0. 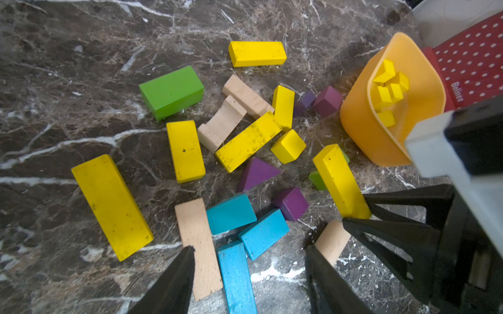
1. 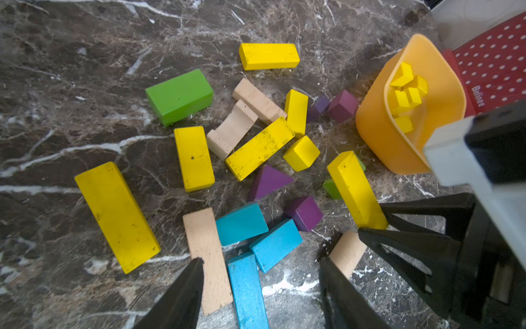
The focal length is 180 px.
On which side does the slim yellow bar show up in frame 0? left
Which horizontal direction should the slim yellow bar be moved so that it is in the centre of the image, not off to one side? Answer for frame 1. right
